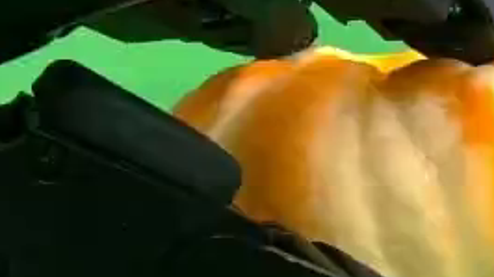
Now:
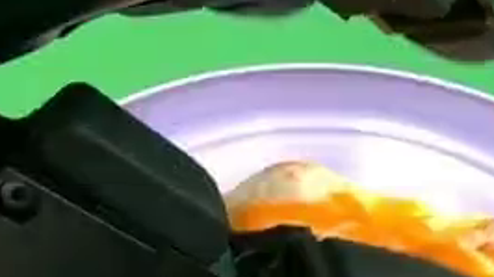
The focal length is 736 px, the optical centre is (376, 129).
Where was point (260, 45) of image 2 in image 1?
out of view
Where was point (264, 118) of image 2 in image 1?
out of view
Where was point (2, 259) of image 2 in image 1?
on the gripper
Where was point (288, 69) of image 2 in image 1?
out of view
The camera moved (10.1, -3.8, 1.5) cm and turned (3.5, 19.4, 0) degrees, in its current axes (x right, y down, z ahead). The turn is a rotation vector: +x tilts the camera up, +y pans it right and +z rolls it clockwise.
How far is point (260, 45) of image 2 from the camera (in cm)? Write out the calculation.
Same point in image 1: out of view, so can't triangulate
Depth ≈ 33.1 cm
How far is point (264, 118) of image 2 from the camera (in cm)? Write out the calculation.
Same point in image 1: out of view, so can't triangulate
Depth ≈ 26.1 cm
